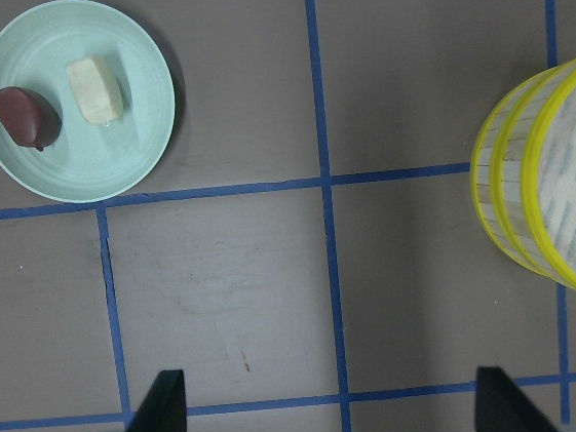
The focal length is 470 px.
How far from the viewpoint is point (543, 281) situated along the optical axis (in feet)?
1.659

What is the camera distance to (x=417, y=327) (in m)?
0.515

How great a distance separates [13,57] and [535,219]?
1.697 ft

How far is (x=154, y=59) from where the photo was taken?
475 millimetres

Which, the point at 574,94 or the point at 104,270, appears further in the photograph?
the point at 104,270

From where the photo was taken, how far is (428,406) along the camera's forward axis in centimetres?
52.4

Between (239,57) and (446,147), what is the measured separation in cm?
23.4

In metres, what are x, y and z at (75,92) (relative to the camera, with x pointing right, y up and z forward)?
(-0.203, 0.118, 0.453)

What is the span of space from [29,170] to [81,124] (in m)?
0.072

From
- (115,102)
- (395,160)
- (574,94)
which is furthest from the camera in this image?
(395,160)

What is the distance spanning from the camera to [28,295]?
0.520 metres

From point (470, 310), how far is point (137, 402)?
37.9 cm

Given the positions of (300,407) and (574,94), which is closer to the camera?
(574,94)

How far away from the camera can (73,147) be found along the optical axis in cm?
49.9

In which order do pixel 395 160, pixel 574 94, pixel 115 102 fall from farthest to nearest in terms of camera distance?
1. pixel 395 160
2. pixel 115 102
3. pixel 574 94

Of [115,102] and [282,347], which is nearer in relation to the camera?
[115,102]

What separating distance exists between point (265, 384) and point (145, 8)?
0.419m

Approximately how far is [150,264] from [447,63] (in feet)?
1.236

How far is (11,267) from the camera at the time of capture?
518 millimetres

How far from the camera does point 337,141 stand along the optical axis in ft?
1.625

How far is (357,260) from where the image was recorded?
0.508 metres

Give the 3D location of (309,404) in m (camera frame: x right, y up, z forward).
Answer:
(0.024, -0.208, 0.527)

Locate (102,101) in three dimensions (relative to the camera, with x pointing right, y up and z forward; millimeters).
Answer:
(-178, 110, 453)
